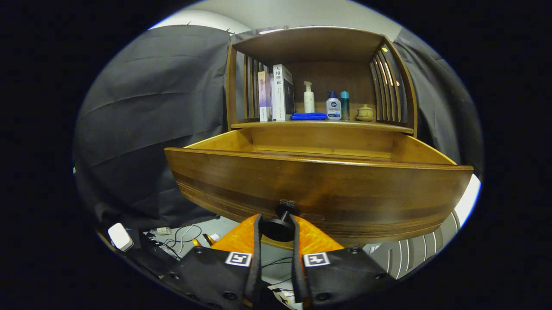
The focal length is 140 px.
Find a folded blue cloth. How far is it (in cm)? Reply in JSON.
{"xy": [308, 116], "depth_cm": 50.3}
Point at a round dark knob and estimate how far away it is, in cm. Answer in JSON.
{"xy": [279, 227], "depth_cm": 12.3}
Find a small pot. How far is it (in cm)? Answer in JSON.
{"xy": [365, 112], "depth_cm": 46.6}
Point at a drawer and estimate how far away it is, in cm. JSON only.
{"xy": [319, 185], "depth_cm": 13.6}
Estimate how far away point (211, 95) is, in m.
0.835
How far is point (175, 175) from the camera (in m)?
0.240
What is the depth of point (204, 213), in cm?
105.8
